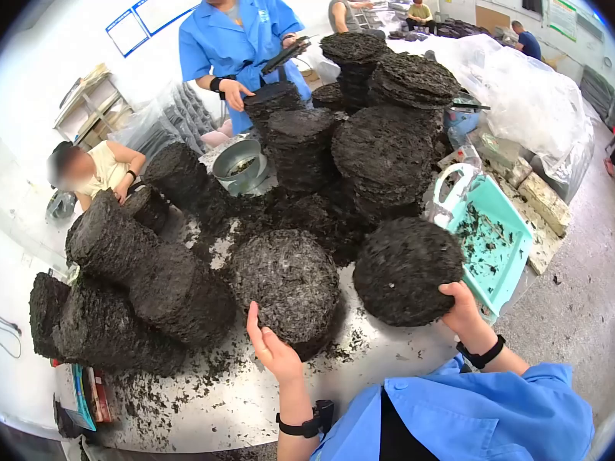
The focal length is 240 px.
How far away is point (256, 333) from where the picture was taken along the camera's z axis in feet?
1.092

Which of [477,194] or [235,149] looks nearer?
[477,194]

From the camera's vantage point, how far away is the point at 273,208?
70.6 centimetres

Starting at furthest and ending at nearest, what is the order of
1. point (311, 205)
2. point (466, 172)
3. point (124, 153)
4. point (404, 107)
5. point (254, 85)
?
point (124, 153) → point (254, 85) → point (311, 205) → point (404, 107) → point (466, 172)

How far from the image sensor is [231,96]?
737mm

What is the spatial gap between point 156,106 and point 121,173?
975mm

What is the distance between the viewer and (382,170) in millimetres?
437

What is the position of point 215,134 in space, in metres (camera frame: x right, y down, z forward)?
(-0.603, -0.636, 1.392)

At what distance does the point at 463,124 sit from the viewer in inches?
23.85

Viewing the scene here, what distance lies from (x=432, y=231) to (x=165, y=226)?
971 millimetres

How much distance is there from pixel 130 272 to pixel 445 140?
1.049 meters

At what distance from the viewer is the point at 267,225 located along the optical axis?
0.673 meters

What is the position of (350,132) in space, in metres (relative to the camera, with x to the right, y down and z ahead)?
(0.092, -0.214, 0.477)

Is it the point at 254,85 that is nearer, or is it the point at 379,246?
the point at 379,246

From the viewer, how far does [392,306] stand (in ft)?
1.259

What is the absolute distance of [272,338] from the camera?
332 mm

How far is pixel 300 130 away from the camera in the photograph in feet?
1.860

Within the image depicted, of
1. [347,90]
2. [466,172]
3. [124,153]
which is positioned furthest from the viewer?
[124,153]

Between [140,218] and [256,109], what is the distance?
0.606m

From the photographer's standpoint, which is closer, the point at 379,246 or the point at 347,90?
the point at 379,246

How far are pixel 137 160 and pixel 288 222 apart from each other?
1.088 meters

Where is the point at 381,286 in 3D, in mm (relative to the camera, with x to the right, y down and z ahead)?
(134, 101, 407)

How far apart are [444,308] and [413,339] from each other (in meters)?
0.154
